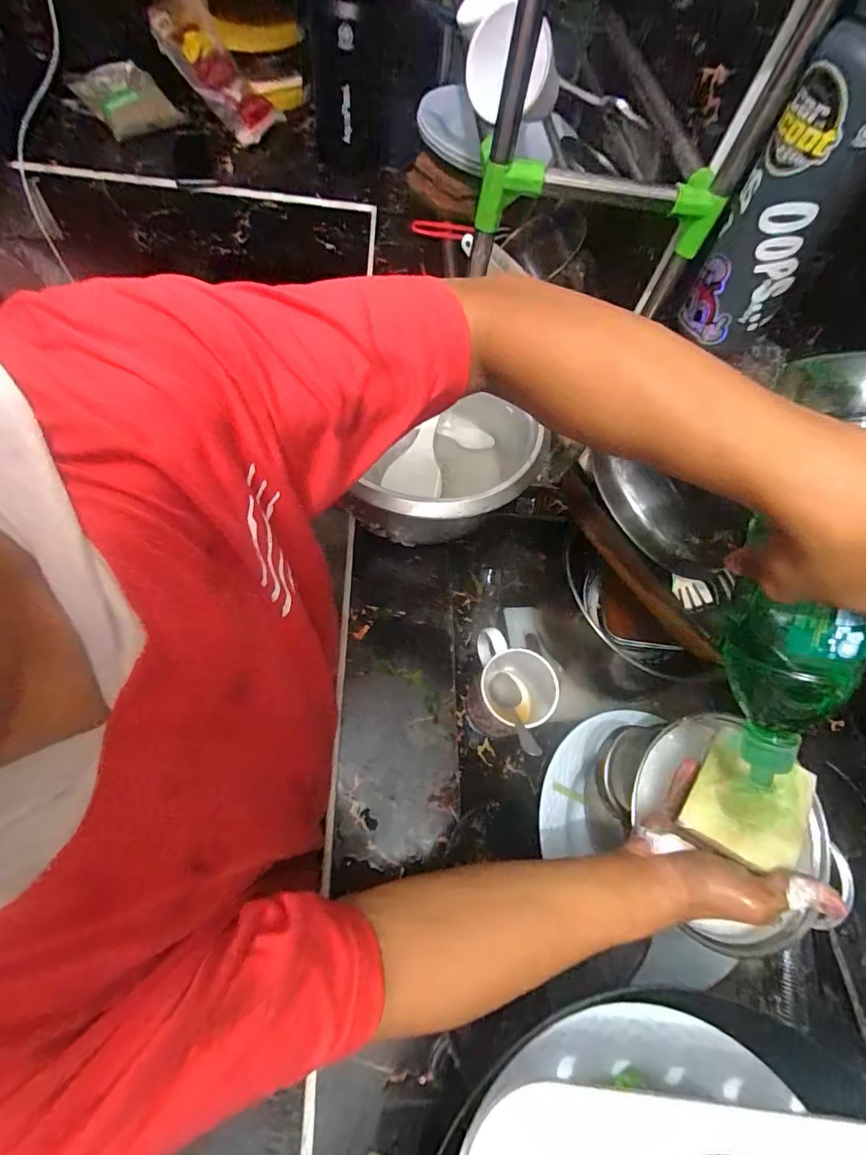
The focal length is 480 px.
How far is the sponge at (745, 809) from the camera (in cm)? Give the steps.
Endpoints: (693, 779), (807, 834)
Physical span ≈ 10.0 cm
Span in the image = √((807 − 693)² + (834 − 779)²) = 127 px
Depth = focal length × physical span / span in the image = 480 × 10.0 / 127 = 37.8 cm
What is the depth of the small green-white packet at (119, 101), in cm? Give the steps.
Endpoints: (67, 83), (186, 120)
Physical span ≈ 23.7 cm
Span in the image = √((186 − 67)² + (120 − 83)²) = 125 px
Depth = focal length × physical span / span in the image = 480 × 23.7 / 125 = 91.0 cm
